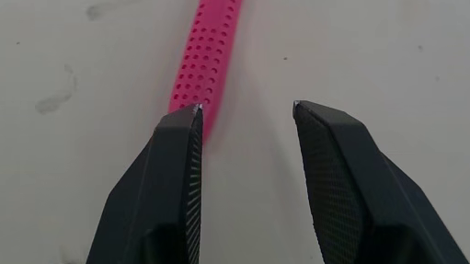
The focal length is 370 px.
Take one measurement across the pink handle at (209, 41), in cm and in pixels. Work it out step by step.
Actual span ≈ 1.9 cm
Edges: (189, 36), (231, 47)
Apparent span = √((231 - 189)² + (47 - 36)²) = 43 px
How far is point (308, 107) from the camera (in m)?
0.089
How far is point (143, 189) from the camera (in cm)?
6.4
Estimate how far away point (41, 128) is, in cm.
15.6
